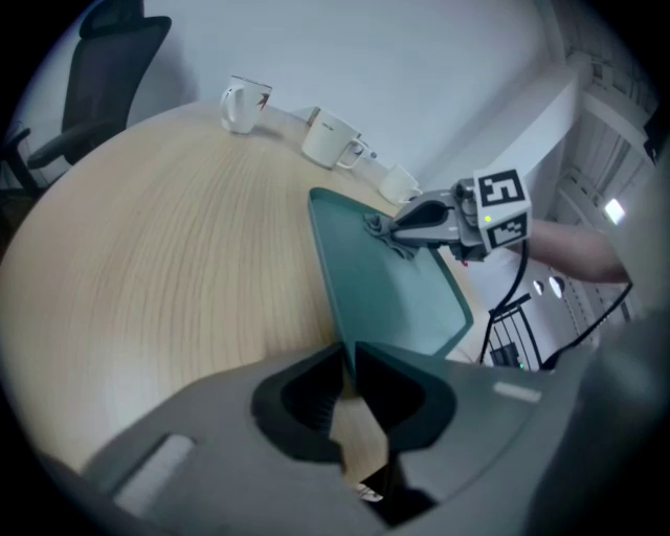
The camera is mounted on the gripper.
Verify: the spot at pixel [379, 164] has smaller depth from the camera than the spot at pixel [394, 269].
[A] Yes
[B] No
B

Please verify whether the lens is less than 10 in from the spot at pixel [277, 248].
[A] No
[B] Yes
B

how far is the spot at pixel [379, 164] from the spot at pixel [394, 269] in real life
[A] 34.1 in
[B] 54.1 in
A

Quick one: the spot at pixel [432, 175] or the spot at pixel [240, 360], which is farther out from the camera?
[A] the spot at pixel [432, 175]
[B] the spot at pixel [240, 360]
A

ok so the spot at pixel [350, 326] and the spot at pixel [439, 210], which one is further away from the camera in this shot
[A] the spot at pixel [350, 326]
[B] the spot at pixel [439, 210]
B

